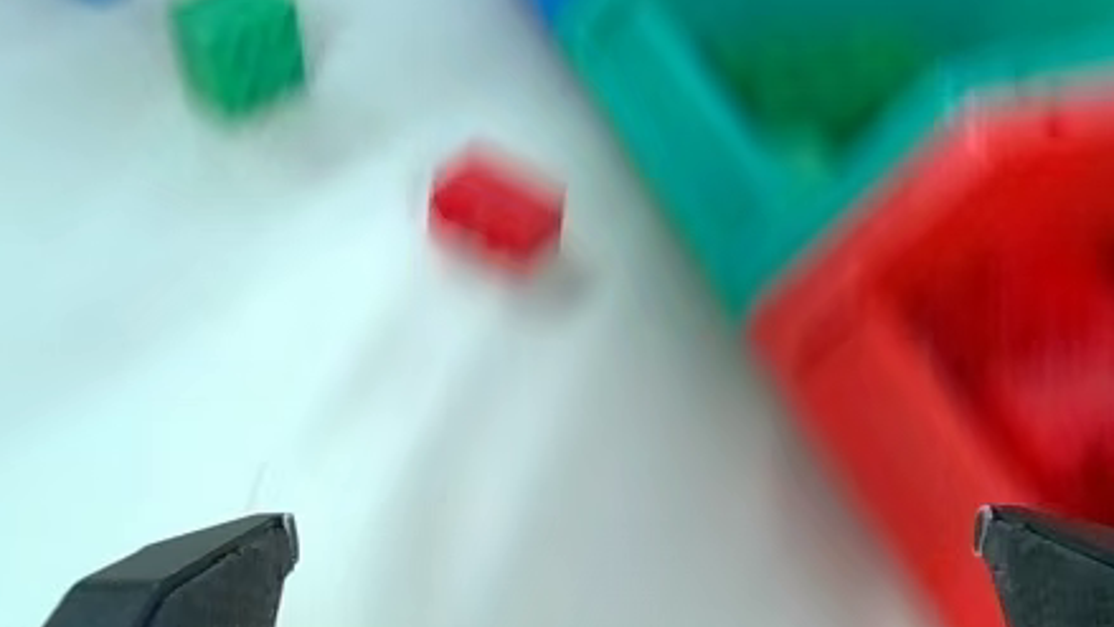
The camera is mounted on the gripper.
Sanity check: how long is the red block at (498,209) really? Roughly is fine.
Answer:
~0.04 m
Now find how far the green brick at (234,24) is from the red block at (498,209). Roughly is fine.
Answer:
~0.09 m
